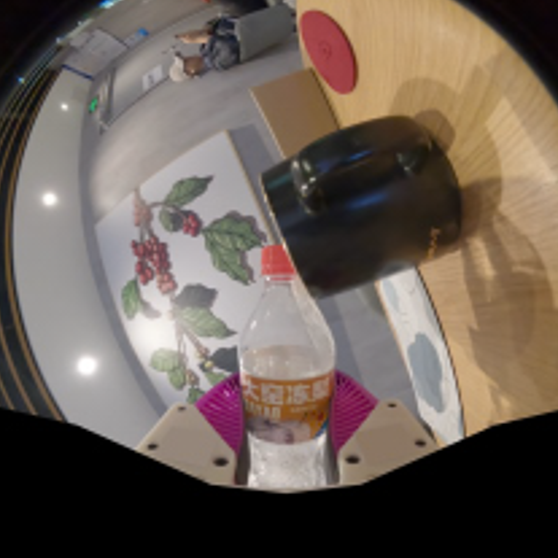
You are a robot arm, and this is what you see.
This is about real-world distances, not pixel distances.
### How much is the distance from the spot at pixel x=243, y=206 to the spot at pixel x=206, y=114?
0.78 meters

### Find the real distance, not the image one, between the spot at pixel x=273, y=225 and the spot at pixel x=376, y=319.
0.74 meters

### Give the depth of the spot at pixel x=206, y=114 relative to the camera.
1.23 meters

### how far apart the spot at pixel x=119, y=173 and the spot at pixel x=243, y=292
1.35 meters

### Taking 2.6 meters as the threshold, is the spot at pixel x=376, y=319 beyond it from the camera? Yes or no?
no

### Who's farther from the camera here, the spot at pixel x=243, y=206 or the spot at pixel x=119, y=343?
the spot at pixel x=119, y=343

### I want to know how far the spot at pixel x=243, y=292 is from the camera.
1.22 meters

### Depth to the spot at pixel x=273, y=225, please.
1.18 meters

